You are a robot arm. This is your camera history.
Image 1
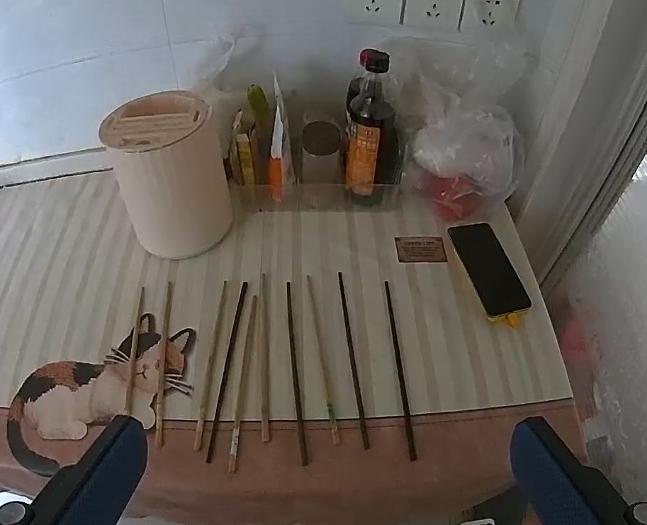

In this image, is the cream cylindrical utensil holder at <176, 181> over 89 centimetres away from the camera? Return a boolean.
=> false
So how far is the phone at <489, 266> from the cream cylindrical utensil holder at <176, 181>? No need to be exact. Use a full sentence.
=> The actual distance between the phone at <489, 266> and the cream cylindrical utensil holder at <176, 181> is close to 43 centimetres.
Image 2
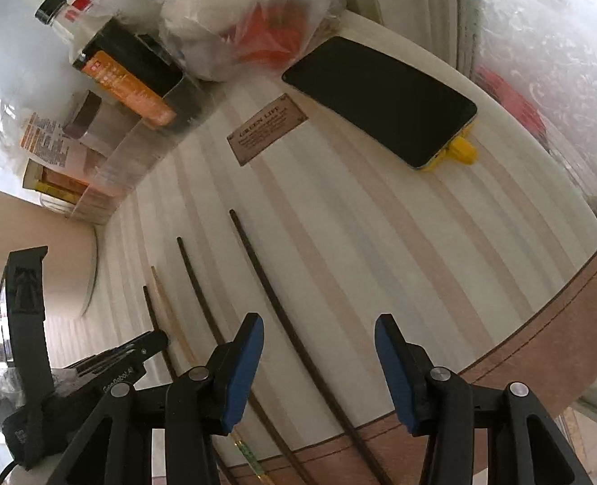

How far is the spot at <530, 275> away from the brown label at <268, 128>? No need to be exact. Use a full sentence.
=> Between the spot at <530, 275> and the brown label at <268, 128>, the distance is 25 centimetres.
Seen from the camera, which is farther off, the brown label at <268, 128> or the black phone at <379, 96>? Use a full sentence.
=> Seen from the camera, of the brown label at <268, 128> and the black phone at <379, 96> the further one is the brown label.
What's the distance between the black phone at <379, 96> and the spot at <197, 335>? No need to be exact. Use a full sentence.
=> The distance of the black phone at <379, 96> from the spot at <197, 335> is about 25 centimetres.
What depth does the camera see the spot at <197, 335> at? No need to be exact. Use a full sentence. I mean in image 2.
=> Looking through the camera, the spot at <197, 335> is about 22 centimetres away.
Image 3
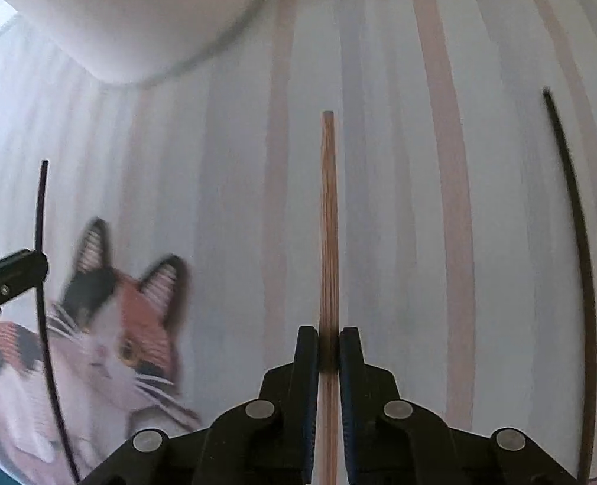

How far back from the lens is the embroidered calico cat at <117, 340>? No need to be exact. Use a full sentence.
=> The range from the camera to the embroidered calico cat at <117, 340> is 16 centimetres.
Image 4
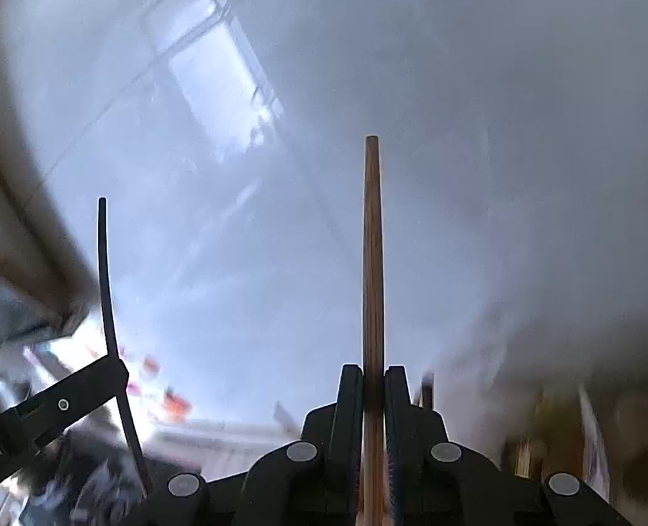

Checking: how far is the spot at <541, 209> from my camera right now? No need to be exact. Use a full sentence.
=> The camera is separated from the spot at <541, 209> by 19 centimetres.
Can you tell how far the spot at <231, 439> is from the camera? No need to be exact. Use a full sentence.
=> The distance from the camera to the spot at <231, 439> is 53 centimetres.
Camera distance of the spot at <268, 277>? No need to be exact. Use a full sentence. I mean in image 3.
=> The camera sees the spot at <268, 277> at a depth of 14 centimetres.
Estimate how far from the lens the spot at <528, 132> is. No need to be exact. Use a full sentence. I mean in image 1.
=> Looking through the camera, the spot at <528, 132> is about 65 centimetres away.
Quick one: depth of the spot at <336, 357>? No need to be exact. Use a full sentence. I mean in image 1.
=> The spot at <336, 357> appears at a camera distance of 52 centimetres.
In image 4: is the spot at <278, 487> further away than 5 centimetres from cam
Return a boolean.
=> true
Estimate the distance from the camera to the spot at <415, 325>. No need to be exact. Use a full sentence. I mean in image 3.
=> The spot at <415, 325> is at a depth of 13 centimetres.
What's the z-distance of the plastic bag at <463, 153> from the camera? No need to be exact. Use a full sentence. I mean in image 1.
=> The distance between the lens and the plastic bag at <463, 153> is 56 centimetres.
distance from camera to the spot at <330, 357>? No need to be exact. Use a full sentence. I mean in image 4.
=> Looking through the camera, the spot at <330, 357> is about 33 centimetres away.
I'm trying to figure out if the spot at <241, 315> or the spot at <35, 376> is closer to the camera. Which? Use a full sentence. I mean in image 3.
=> Between the spot at <241, 315> and the spot at <35, 376>, the one more in the foreground is the spot at <241, 315>.
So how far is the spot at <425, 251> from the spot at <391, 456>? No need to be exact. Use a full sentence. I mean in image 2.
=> Between the spot at <425, 251> and the spot at <391, 456>, the distance is 15 centimetres.
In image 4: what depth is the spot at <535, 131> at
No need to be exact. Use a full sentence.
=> The spot at <535, 131> sits 17 centimetres from the camera.
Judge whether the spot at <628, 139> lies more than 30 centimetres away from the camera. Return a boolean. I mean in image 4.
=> false
